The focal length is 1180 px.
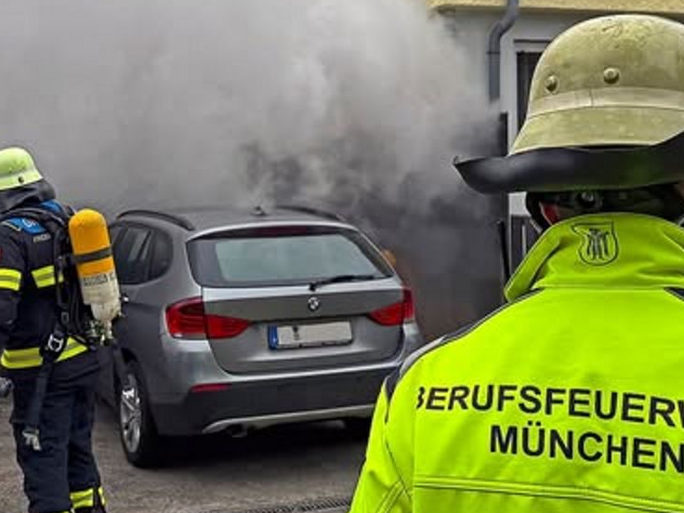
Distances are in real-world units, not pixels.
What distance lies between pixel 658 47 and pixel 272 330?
5452 mm

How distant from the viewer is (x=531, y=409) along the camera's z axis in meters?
1.41

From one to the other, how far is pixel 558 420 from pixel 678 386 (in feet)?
0.46

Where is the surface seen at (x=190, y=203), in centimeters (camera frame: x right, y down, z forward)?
(-139, -49, 1078)

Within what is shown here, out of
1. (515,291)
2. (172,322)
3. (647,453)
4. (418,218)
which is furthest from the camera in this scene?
(418,218)

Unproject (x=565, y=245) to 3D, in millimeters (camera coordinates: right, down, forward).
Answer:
(279, -13, 1500)

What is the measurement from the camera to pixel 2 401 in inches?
212

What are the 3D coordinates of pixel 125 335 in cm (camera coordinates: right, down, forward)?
(-135, 50, 730)

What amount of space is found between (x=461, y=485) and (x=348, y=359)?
18.3 ft

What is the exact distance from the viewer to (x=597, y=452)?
1.36 meters

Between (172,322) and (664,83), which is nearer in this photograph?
(664,83)

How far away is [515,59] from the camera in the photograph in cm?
1251

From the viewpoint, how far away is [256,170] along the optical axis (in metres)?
10.9

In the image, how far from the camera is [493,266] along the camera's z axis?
11329 millimetres

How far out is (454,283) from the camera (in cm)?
1110

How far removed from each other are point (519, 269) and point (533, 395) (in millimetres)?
240

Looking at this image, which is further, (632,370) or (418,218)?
(418,218)

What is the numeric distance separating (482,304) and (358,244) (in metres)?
4.04

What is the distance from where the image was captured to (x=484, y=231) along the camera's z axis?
445 inches

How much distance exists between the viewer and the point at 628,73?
4.91 ft

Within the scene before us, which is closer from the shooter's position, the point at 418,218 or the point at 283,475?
the point at 283,475

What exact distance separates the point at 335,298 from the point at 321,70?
443cm

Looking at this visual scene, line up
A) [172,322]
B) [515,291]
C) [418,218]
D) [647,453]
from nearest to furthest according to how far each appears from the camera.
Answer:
[647,453] < [515,291] < [172,322] < [418,218]
